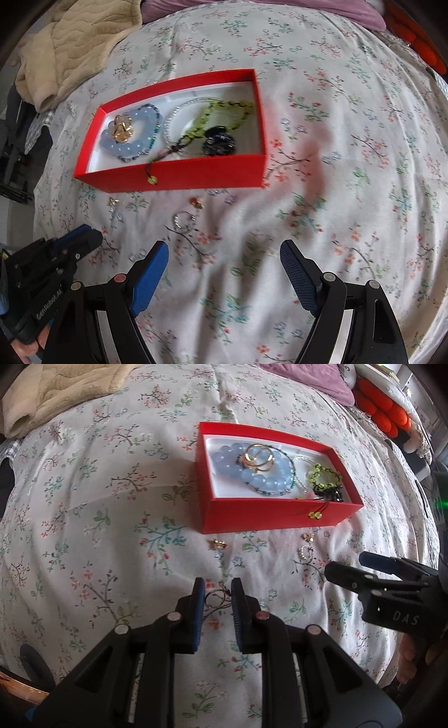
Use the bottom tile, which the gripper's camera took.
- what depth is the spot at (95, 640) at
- 109 millimeters.
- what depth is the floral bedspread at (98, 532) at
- 142 millimeters.
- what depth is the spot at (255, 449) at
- 149 millimeters.
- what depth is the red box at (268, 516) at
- 141 millimeters.
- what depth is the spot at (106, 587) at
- 128 millimeters.
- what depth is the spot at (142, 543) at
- 141 millimeters.
